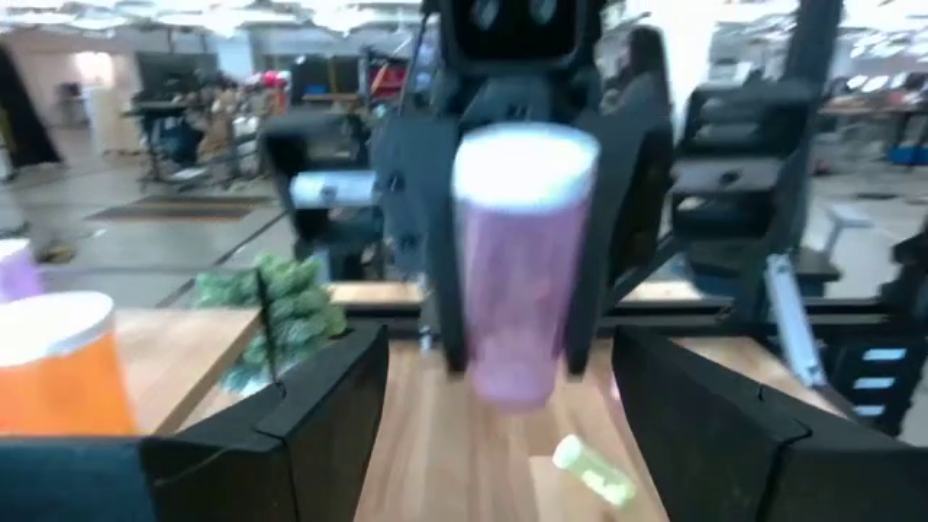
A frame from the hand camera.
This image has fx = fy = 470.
Straight-line range from the fingertips to the white cap near <52, 324>: 19 centimeters.
Straight-line range from the fingertips to the orange bottle: 18 centimeters.
